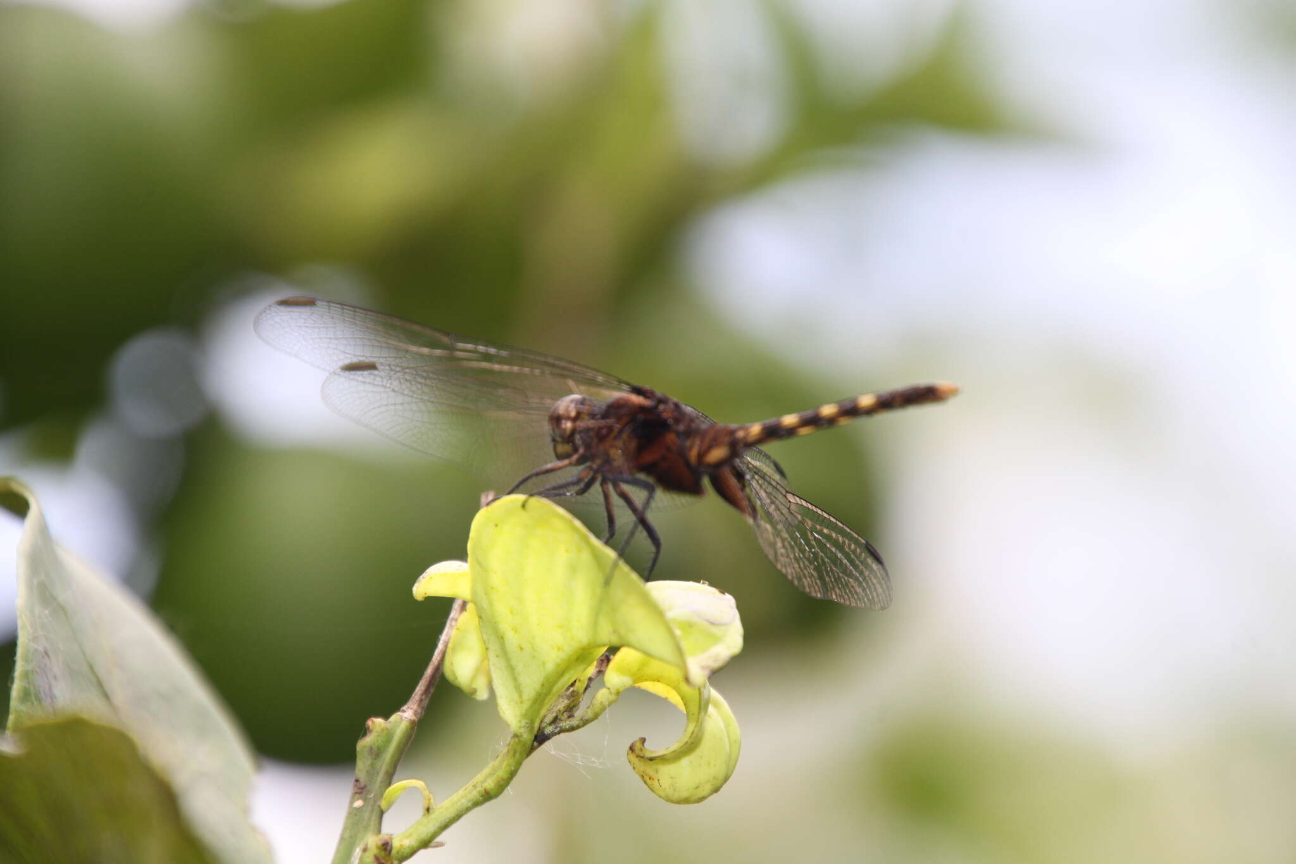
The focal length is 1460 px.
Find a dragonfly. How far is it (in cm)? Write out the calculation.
Position in the image: (582, 432)
Endpoints: (255, 328), (872, 545)
Apparent size = sqrt((872 - 255)**2 + (545 - 328)**2) = 654 px
Physical size ~ 4.3 cm
Depth = focal length * physical size / apparent size = 1460 * 4.3 / 654 = 9.6 cm
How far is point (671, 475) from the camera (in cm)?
9.0
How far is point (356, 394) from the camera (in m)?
0.11
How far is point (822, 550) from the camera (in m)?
0.09
